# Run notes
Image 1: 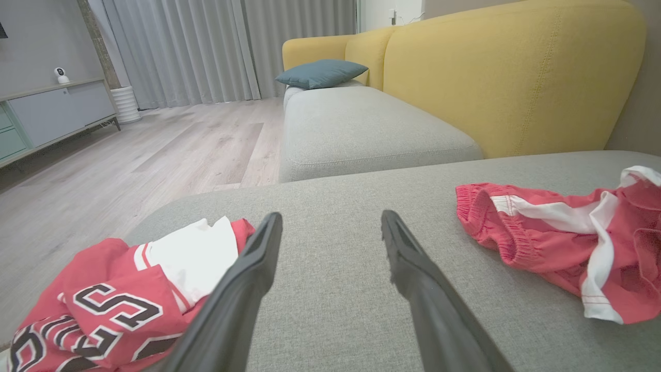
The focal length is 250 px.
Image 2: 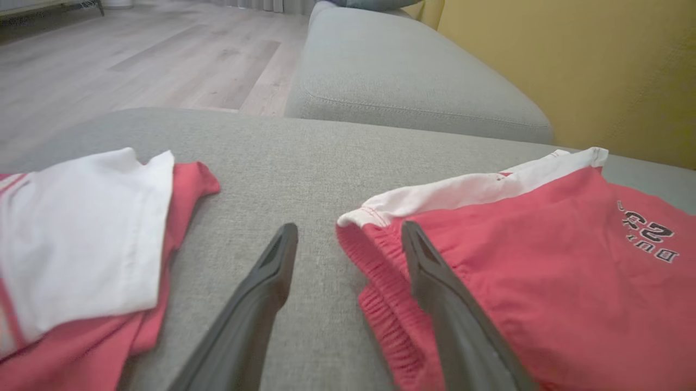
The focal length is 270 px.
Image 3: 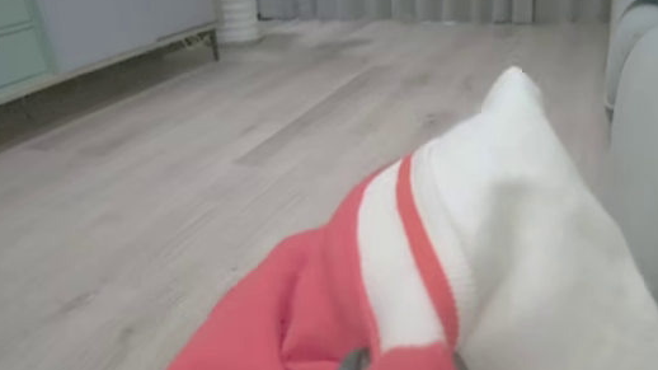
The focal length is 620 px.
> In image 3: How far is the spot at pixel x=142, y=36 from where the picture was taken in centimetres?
The photo places the spot at pixel x=142, y=36 at a depth of 263 cm.
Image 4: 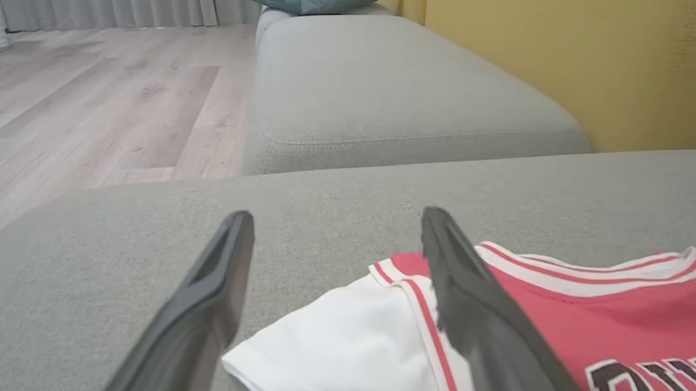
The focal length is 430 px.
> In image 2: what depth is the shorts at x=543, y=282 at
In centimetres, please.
The z-distance from the camera to the shorts at x=543, y=282 is 11 cm.
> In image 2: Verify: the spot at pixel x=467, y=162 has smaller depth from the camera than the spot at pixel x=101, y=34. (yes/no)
Yes.
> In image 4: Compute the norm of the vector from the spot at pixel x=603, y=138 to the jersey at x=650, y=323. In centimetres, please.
Measured in 3D, the distance from the spot at pixel x=603, y=138 to the jersey at x=650, y=323 is 59 cm.
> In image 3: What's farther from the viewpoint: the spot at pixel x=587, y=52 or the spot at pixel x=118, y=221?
Of the spot at pixel x=587, y=52 and the spot at pixel x=118, y=221, the more remote from the camera is the spot at pixel x=587, y=52.
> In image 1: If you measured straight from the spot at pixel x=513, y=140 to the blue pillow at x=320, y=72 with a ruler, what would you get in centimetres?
The direct distance between the spot at pixel x=513, y=140 and the blue pillow at x=320, y=72 works out to 131 cm.
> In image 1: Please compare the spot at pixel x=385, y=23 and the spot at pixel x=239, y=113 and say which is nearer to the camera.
In the depth comparison of the spot at pixel x=385, y=23 and the spot at pixel x=239, y=113, the closer one is the spot at pixel x=385, y=23.
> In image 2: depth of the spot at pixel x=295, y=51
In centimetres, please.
In camera coordinates, the spot at pixel x=295, y=51 has a depth of 186 cm.
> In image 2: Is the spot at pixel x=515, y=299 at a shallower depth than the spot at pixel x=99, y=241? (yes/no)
Yes.
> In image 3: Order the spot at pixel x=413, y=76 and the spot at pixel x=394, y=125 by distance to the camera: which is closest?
The nearer to the camera, of the spot at pixel x=413, y=76 and the spot at pixel x=394, y=125, is the spot at pixel x=394, y=125.
